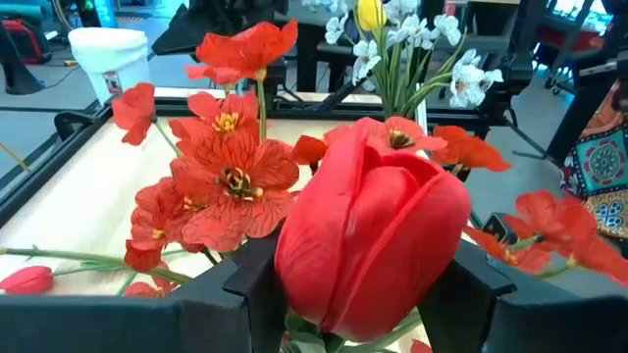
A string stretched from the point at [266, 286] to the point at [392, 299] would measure 0.029 metres.
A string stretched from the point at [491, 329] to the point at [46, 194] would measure 0.687 metres.
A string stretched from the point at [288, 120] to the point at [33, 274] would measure 0.597 metres.
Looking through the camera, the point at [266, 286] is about 0.071 metres away.
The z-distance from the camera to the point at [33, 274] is 0.384 metres.
